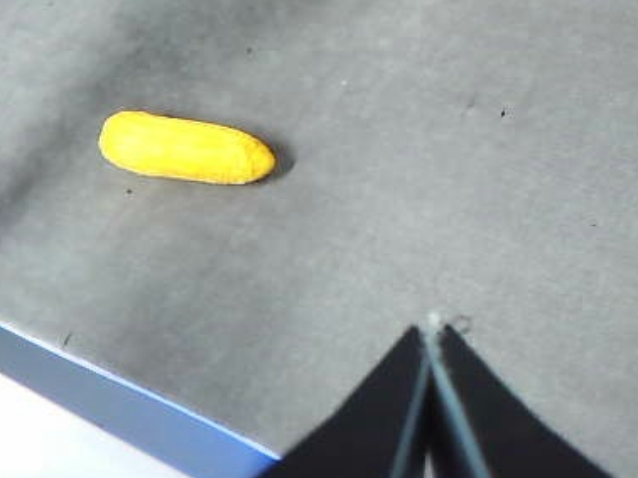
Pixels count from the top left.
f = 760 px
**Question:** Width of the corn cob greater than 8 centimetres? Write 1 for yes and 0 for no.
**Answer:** 0

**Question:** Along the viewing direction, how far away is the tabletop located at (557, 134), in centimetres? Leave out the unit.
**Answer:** 49.7

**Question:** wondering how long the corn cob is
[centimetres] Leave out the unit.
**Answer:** 13.3

